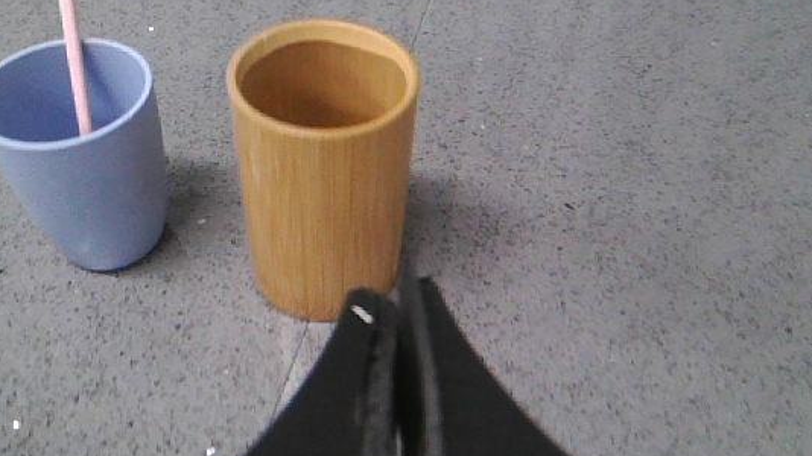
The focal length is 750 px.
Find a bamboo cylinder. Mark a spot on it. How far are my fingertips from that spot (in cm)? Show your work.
Where the fingertips would meet: at (399, 344), depth ≈ 11.7 cm
Bamboo cylinder: at (321, 88), depth ≈ 35.9 cm
Ahead = object depth - fingertip depth = 35.9 - 11.7 = 24.2 cm
Right of the fingertips ≈ -3.1 cm
Down from the fingertips ≈ -5.6 cm
Total distance = √(ahead² + right² + down²) = √(24.2² + (-3.1)² + (-5.6)²) = 25.0 cm
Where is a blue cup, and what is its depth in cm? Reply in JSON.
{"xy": [96, 187], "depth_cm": 33.9}
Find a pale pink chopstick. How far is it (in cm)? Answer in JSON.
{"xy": [72, 31], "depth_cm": 35.3}
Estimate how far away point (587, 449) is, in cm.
33.5
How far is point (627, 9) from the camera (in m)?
0.591
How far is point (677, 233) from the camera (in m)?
0.426
